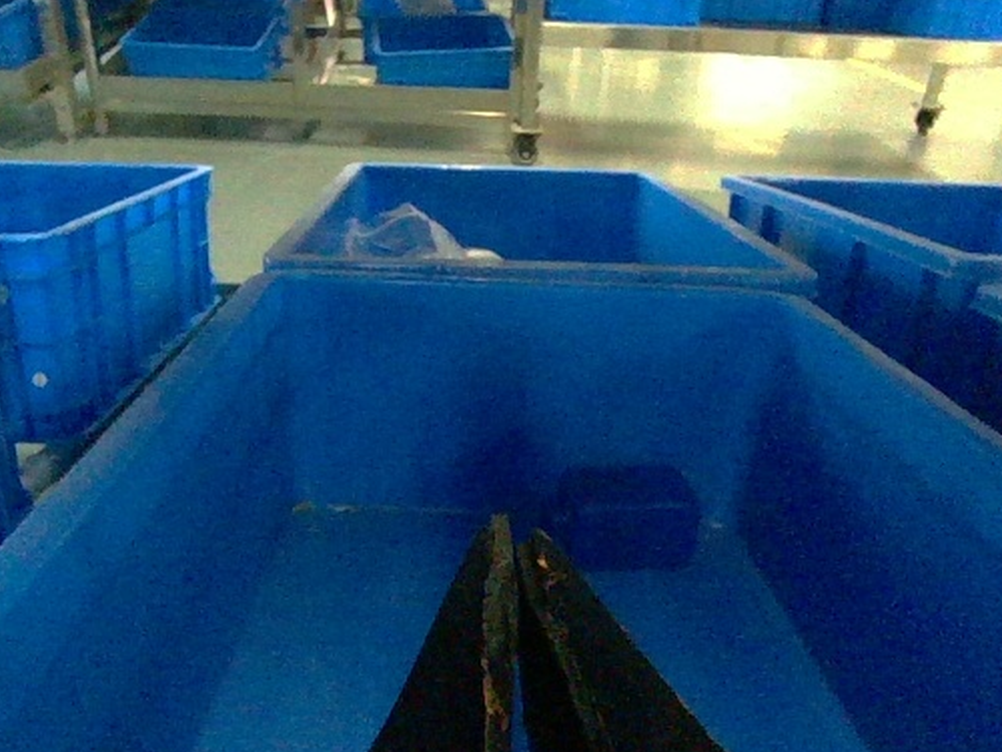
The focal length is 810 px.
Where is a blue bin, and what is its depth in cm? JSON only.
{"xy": [612, 211], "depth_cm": 91.8}
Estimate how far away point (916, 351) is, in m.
0.553
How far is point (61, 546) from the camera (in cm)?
22.5
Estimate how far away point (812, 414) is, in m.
0.421
